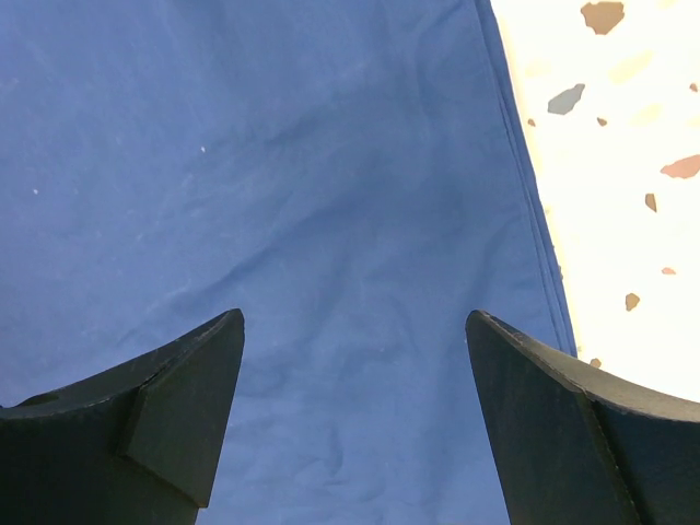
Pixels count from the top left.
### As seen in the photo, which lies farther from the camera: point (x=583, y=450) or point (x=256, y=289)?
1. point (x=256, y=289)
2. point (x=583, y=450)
1.

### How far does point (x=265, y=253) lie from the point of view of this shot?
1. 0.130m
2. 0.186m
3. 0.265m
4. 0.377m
3.

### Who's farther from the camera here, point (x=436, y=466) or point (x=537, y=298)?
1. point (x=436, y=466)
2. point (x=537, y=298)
1.

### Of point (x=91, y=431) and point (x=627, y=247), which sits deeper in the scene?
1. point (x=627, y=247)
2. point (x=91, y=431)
1.

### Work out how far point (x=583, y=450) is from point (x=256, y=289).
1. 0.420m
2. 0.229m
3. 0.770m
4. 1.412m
2.

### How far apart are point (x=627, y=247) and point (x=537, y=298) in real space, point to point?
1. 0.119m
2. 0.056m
2.

